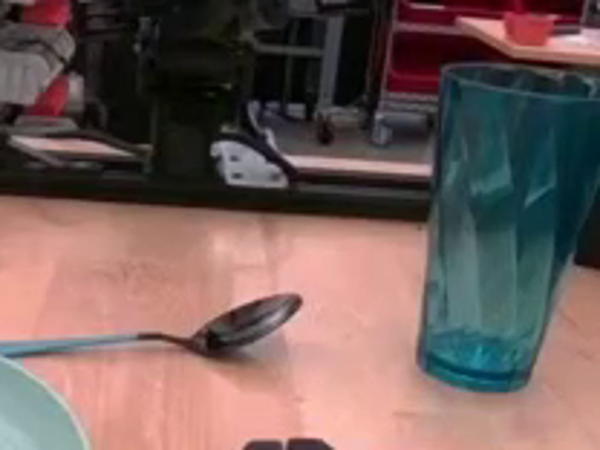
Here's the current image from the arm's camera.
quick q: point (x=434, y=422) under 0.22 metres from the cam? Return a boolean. False
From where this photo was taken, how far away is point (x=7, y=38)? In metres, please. 2.950
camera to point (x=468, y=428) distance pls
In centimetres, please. 46.0
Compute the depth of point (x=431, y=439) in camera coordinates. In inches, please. 17.6
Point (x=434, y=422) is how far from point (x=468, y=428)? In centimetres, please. 1.7
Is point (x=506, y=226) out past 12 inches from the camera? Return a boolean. True
